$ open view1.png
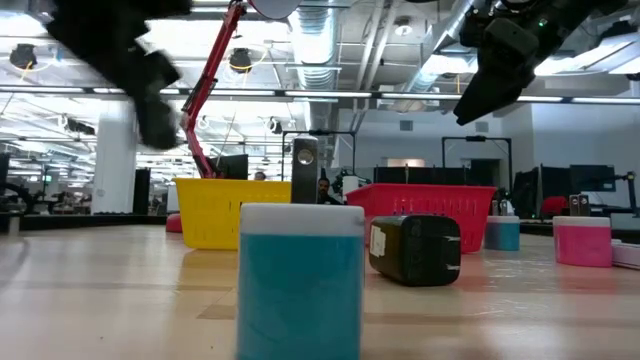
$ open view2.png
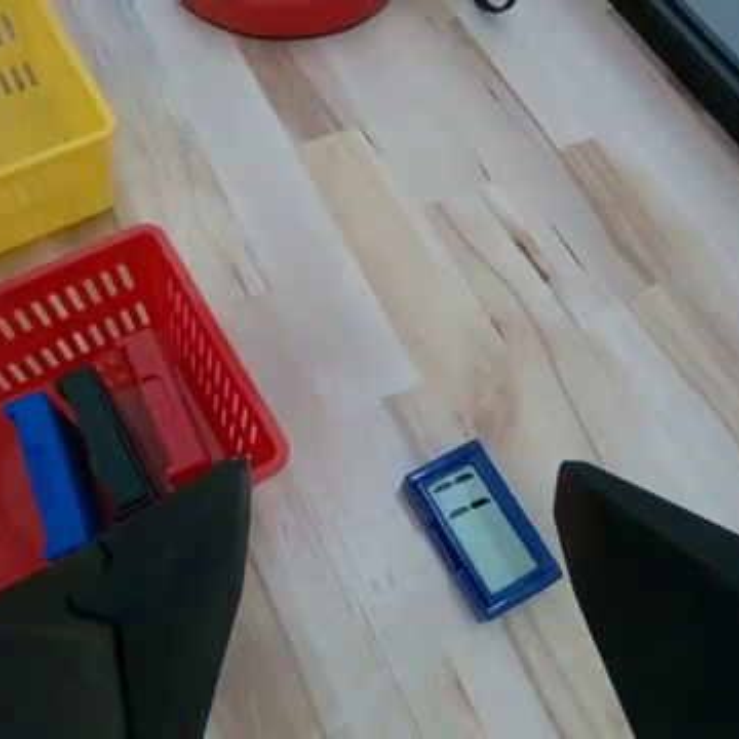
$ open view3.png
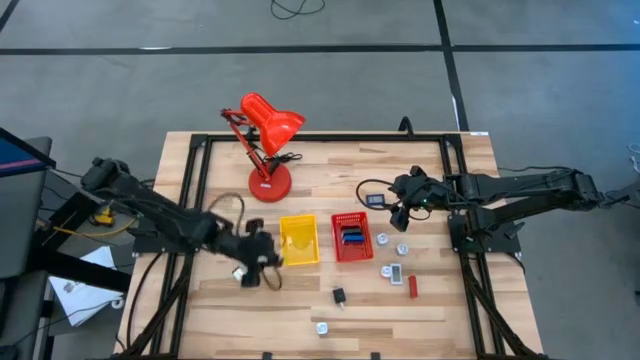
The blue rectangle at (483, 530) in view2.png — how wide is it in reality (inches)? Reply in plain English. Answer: The blue rectangle at (483, 530) in view2.png is approximately 1.4 in in width.
